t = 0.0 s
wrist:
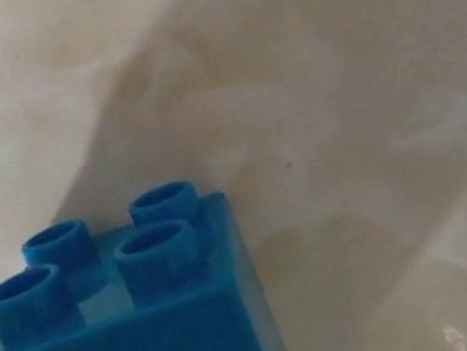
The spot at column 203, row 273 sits 0.072 m from the camera.
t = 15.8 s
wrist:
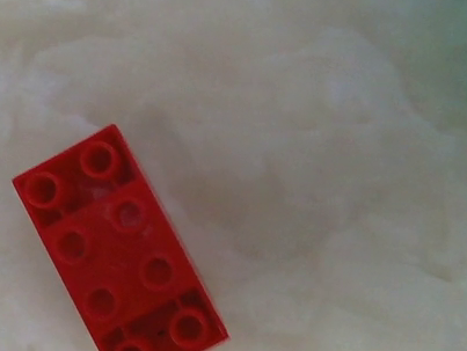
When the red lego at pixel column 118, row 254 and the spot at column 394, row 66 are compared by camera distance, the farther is the spot at column 394, row 66.
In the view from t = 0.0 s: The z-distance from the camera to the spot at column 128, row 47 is 0.091 m.
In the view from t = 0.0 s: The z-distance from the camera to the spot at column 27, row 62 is 0.091 m.
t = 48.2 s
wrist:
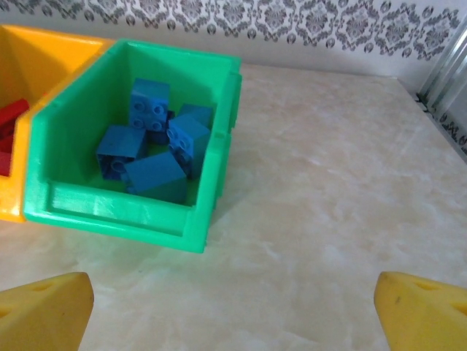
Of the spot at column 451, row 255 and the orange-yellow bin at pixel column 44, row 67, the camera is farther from the orange-yellow bin at pixel column 44, row 67.
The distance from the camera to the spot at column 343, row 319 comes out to 0.192 m.
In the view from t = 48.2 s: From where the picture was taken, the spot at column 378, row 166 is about 0.305 m away.
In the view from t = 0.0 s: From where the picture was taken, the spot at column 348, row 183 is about 0.098 m away.
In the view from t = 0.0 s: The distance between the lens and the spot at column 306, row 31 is 0.092 m.
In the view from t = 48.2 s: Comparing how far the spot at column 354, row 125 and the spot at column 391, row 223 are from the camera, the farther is the spot at column 354, row 125.
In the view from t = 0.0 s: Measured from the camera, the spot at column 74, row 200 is 0.096 m away.
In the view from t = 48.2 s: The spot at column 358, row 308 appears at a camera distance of 0.197 m.
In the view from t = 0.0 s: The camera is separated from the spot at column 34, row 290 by 0.073 m.
